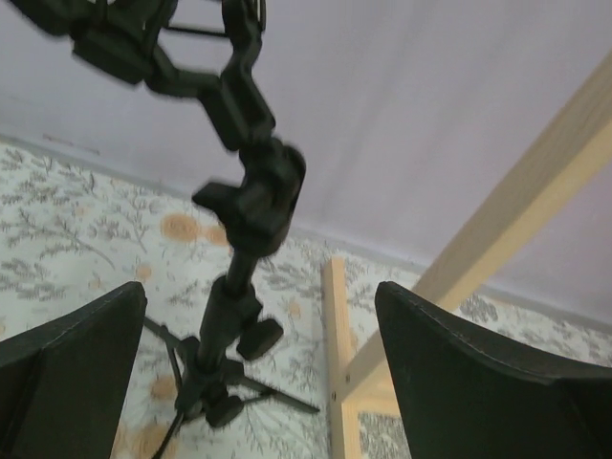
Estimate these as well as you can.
- The spot at pixel (x=480, y=122) is how far from the camera (mm)?
- 368 mm.
- The spot at pixel (x=183, y=182) — depth (mm)?
- 439 mm.
- in the picture how much farther away the spot at pixel (x=481, y=201) is than the spot at pixel (x=609, y=36)
Use mm.
- 109 mm.
- The spot at pixel (x=11, y=373) is how far from the camera (mm)?
- 66 mm.
